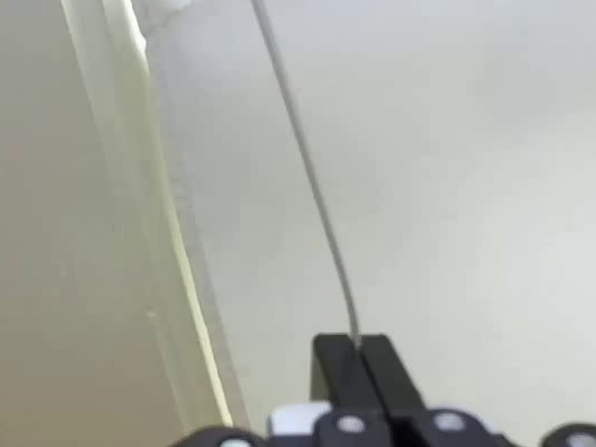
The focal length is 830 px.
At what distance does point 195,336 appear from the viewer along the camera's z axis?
0.307 m

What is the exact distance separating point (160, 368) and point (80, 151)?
0.094 metres

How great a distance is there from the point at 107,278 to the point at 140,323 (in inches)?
0.97

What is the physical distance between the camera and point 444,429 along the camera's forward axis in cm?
12.6

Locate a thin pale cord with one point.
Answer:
(289, 104)

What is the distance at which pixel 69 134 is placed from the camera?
1.093 feet

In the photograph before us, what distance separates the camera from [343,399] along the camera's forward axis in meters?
0.138

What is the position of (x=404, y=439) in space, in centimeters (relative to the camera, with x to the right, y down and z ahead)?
(1.6, 3.3, 12.8)

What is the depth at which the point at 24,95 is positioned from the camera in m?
0.346

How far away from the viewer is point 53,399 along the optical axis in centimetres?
36.0

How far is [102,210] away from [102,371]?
2.71 inches

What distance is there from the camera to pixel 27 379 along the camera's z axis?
0.370m

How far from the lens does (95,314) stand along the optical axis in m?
0.339

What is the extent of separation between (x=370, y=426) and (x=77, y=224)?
0.237 metres

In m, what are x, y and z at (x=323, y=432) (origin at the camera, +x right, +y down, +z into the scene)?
(0.004, 0.032, 0.124)
